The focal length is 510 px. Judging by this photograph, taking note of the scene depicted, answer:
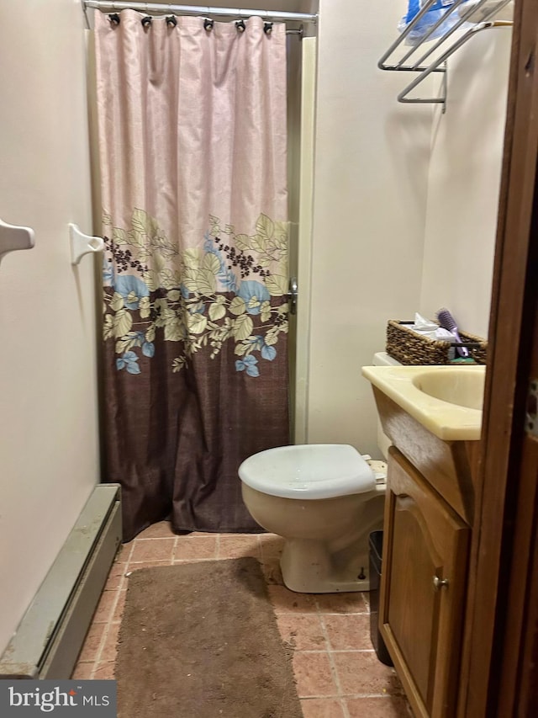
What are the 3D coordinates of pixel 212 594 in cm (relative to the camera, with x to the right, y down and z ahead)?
(-19, 77, 167)

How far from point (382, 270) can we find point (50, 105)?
1.22 metres

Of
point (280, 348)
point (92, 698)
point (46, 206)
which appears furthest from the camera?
point (280, 348)

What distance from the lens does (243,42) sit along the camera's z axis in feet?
5.98

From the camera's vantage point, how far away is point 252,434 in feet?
6.68

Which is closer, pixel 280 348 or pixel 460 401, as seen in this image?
pixel 460 401

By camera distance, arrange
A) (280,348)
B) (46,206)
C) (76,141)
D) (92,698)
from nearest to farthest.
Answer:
(92,698) < (46,206) < (76,141) < (280,348)

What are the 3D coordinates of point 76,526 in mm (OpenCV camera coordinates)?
(-602, 524, 1595)

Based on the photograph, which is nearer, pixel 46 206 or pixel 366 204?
pixel 46 206

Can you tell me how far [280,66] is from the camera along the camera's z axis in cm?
184

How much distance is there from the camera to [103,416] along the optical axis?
198 cm

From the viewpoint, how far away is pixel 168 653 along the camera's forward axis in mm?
1427

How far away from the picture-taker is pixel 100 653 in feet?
4.66

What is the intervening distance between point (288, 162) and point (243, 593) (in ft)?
5.44

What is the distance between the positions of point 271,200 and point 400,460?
3.88 feet

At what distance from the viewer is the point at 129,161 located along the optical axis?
72.4 inches

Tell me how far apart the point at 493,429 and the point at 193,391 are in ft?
5.13

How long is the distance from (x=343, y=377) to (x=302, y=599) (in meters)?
0.81

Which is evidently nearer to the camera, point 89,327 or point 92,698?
point 92,698

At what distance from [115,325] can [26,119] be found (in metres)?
0.83

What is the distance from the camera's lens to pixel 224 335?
6.48 ft

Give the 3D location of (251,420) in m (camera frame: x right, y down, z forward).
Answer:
(-0.07, 0.24, 2.02)

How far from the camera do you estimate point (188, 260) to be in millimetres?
1912
